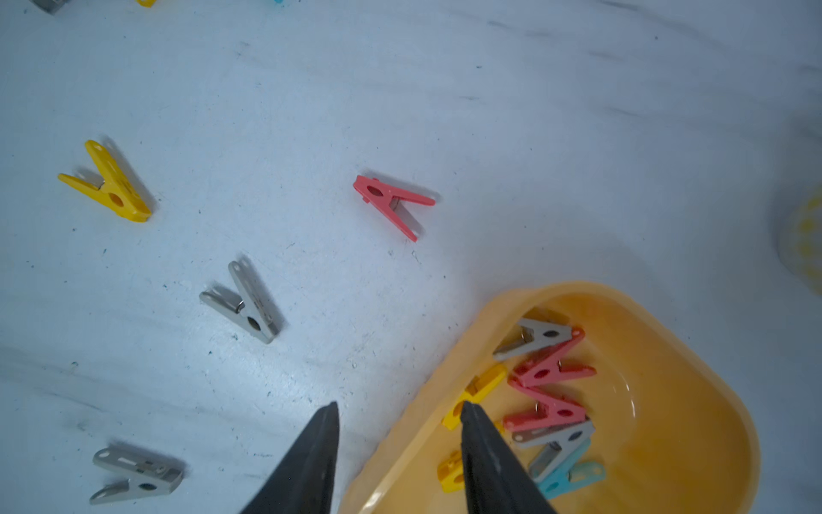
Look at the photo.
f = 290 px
In a copy of this image mirrored left-to-right, is the teal clothespin at x=575, y=475 to the right or left of the red pin at x=381, y=195?
=> left
To widen the gap between the red pin at x=381, y=195 and the teal clothespin at x=575, y=475, which way in the picture should the red pin at x=381, y=195 be slid, right or left?
=> left
In a NumPy image array indexed as img[row, col] with row 0 at the top, is the row index of the small yellow clothespin at x=483, y=382 larger than that of the red pin at x=381, y=195?
=> yes
